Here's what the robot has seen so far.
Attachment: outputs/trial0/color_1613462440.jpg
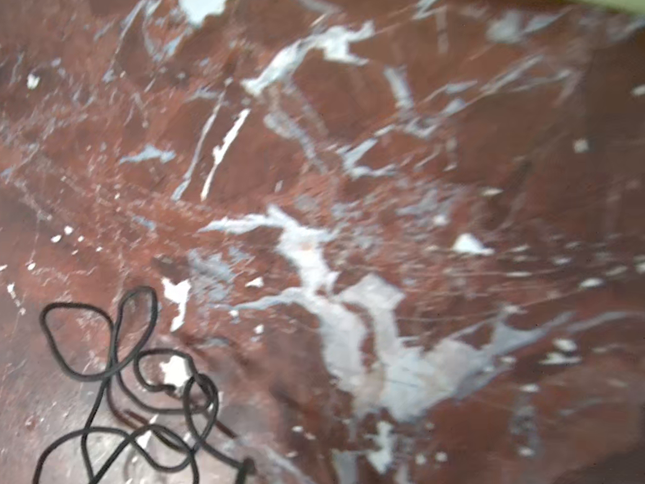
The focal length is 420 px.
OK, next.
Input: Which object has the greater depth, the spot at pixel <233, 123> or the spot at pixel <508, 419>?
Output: The spot at pixel <233, 123>.
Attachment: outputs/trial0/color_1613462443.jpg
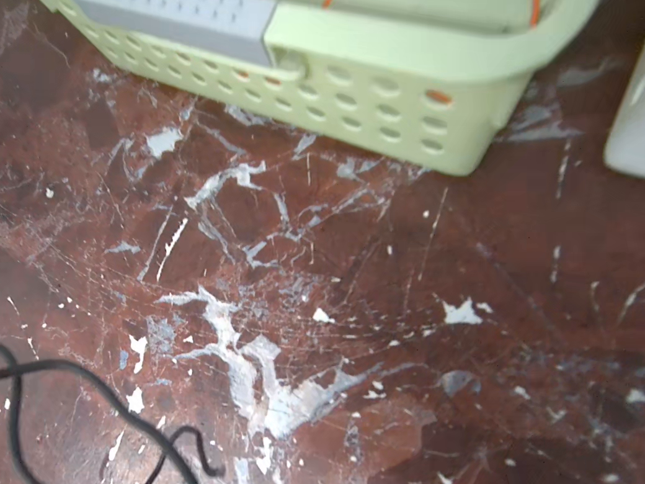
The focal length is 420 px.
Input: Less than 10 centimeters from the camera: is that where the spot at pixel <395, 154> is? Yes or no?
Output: No.
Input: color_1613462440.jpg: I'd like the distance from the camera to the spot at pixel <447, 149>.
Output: Approximately 13.7 centimeters.
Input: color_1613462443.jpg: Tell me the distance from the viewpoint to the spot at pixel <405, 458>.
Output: Approximately 16.0 centimeters.
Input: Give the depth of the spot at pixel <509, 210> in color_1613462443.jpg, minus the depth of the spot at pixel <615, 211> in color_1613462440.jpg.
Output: 4.6 centimeters.
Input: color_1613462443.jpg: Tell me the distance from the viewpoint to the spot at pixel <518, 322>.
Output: Approximately 16.7 centimeters.
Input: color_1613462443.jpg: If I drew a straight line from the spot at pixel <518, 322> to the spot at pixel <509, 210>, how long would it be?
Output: Approximately 3.8 centimeters.
